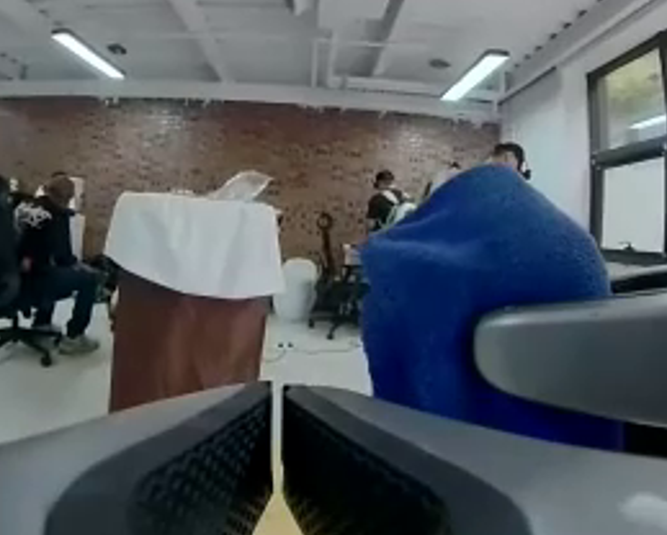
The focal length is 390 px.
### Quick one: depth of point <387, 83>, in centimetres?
398.9 centimetres or so.

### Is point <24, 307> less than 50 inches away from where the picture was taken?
No

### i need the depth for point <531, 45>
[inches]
125.9 inches or so.

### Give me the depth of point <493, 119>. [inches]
Roughly 173.4 inches.

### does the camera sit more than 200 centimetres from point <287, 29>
Yes

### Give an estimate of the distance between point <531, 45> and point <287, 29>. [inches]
I'd say 92.8 inches.

